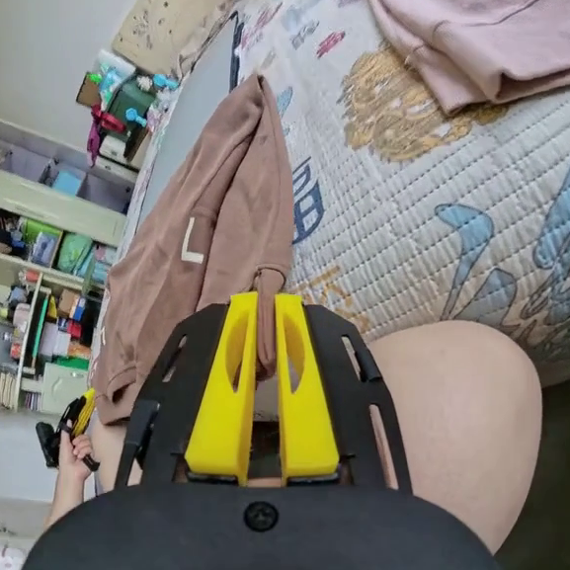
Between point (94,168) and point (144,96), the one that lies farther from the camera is point (94,168).
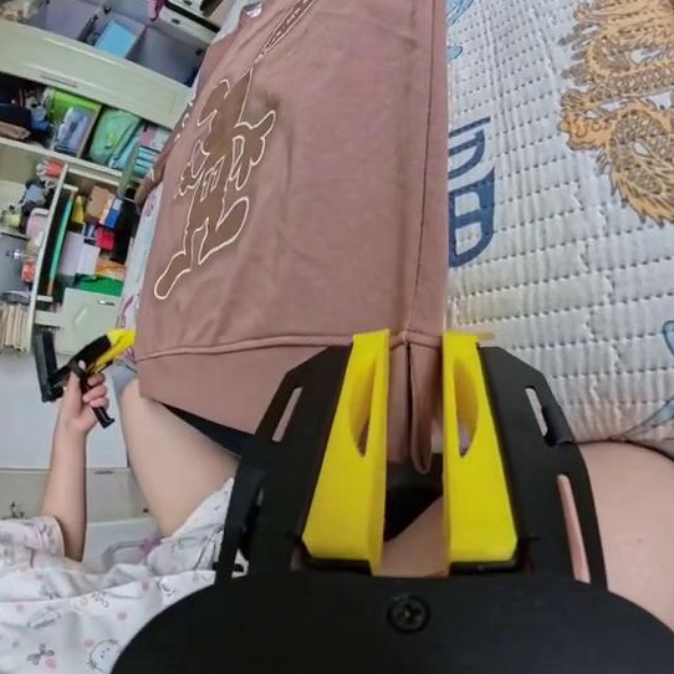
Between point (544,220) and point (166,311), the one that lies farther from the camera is point (166,311).
